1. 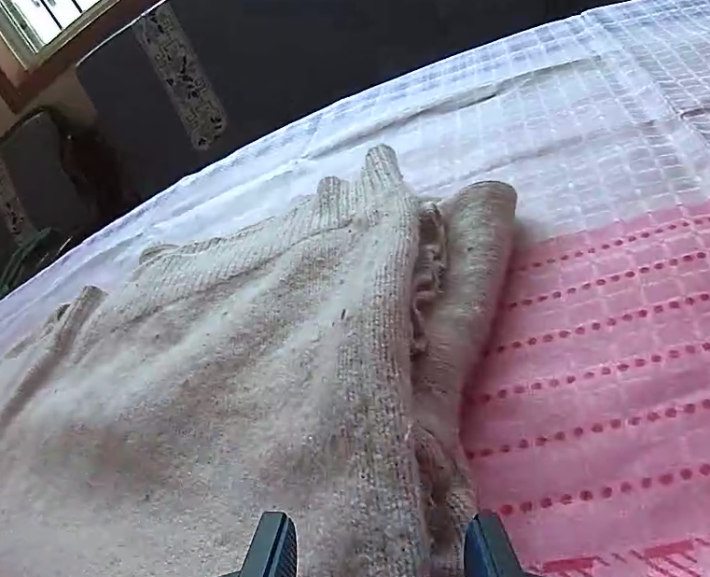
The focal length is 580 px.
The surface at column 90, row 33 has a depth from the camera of 1.378 m.
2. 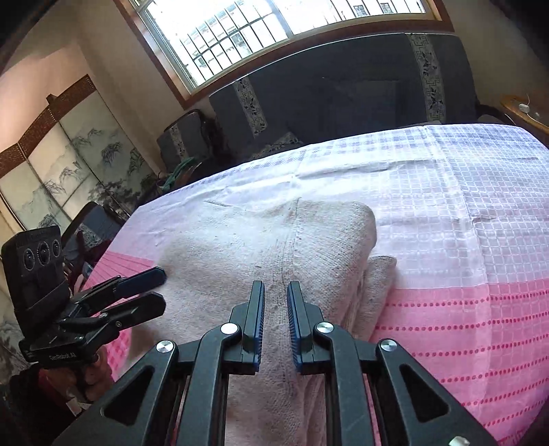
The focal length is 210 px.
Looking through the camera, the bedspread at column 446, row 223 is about 0.165 m away.
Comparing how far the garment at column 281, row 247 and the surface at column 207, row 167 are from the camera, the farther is the surface at column 207, row 167.
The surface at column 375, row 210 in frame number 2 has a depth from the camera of 0.222 m.
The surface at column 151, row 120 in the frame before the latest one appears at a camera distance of 1.328 m.
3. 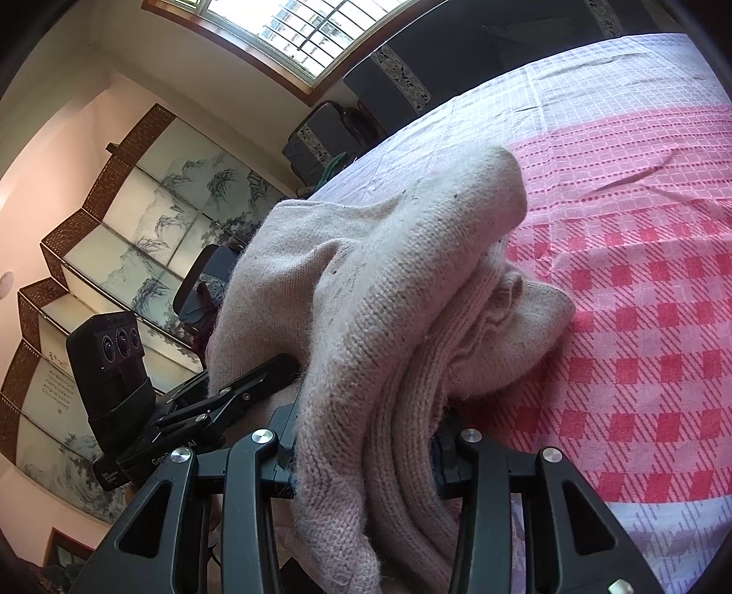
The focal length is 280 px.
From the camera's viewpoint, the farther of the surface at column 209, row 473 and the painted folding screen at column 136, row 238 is the painted folding screen at column 136, row 238.
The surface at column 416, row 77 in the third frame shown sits 0.890 m from the camera.
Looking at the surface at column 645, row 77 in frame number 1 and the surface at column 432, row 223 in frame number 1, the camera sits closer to the surface at column 432, row 223 in frame number 1.
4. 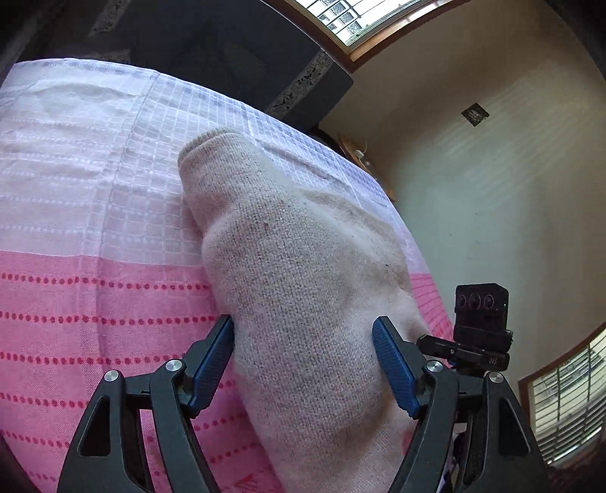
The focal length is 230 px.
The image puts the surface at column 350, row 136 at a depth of 1.516 m.
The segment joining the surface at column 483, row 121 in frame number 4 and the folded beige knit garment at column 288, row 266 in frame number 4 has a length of 1.887 m.
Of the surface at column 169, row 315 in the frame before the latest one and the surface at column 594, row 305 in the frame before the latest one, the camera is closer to the surface at column 594, row 305 in the frame before the latest one.
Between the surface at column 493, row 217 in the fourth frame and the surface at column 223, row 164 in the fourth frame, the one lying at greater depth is the surface at column 493, row 217 in the fourth frame.
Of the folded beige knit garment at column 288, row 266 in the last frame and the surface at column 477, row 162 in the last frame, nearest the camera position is the folded beige knit garment at column 288, row 266 in the last frame.
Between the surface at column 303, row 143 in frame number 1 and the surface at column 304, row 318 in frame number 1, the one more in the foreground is the surface at column 304, row 318 in frame number 1.
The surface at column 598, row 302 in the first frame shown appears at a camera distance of 0.185 m.
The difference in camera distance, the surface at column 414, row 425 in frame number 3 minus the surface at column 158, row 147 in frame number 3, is -1.322 m.
